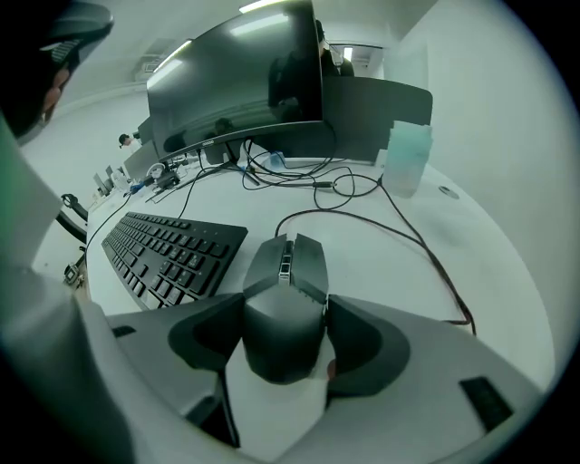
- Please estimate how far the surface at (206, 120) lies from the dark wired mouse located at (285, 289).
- About 0.448 m.
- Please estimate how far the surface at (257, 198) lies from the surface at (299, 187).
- About 0.086 m.
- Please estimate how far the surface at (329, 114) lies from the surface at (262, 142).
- About 0.232 m.
